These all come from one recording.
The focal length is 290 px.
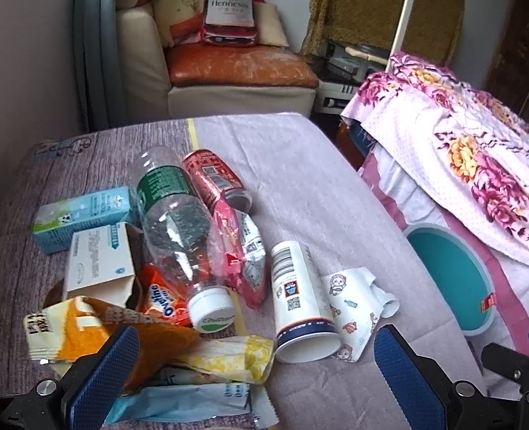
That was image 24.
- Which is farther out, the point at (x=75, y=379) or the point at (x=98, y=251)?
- The farther one is the point at (x=98, y=251).
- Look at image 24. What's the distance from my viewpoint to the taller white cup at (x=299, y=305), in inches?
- I'd say 9 inches.
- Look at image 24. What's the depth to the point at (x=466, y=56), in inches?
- About 75 inches.
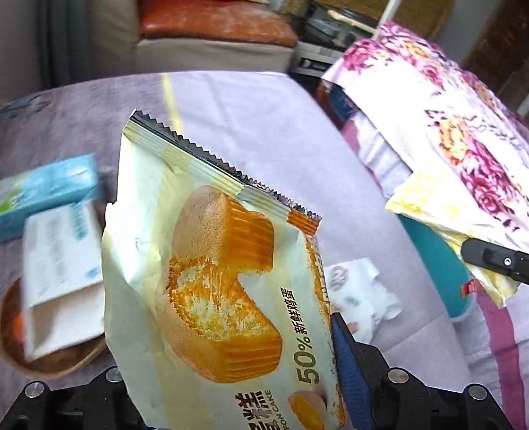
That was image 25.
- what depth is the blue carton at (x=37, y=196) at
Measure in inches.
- Its depth is about 8 inches.
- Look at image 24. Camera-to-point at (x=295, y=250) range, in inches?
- About 11 inches.
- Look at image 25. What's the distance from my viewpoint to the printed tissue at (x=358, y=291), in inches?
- The camera is 10 inches from the printed tissue at (x=358, y=291).
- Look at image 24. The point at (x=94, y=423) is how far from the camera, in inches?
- Around 2 inches.
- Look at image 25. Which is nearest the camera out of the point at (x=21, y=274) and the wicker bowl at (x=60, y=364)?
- The wicker bowl at (x=60, y=364), by the look of it.
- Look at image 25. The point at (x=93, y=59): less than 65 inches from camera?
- Yes.
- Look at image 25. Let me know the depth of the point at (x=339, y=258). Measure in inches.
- Maybe 12 inches.
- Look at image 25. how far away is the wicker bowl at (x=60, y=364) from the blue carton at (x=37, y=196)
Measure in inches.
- About 6 inches.
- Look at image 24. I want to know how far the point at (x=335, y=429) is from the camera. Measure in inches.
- Maybe 8 inches.
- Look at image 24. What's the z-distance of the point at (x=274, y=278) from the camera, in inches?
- Roughly 10 inches from the viewpoint.
